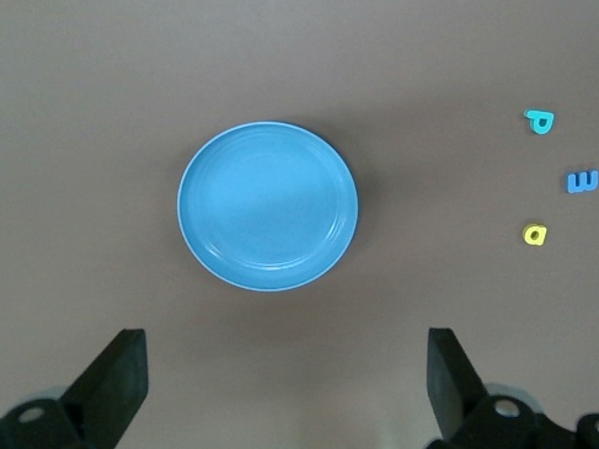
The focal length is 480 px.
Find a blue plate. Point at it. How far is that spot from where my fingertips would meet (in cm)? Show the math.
Where the fingertips would meet: at (288, 339), depth ~ 16.4 cm
Blue plate: at (267, 193), depth ~ 53.9 cm
Ahead = object depth - fingertip depth = 53.9 - 16.4 = 37.5 cm
Right of the fingertips ~ -4.7 cm
Down from the fingertips ~ -2.3 cm
Total distance = sqrt(ahead**2 + right**2 + down**2) = sqrt(37.5**2 + (-4.7)**2 + (-2.3)**2) = 37.9 cm
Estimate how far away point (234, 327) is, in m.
0.585
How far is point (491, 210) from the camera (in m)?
0.562
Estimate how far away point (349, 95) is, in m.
0.521
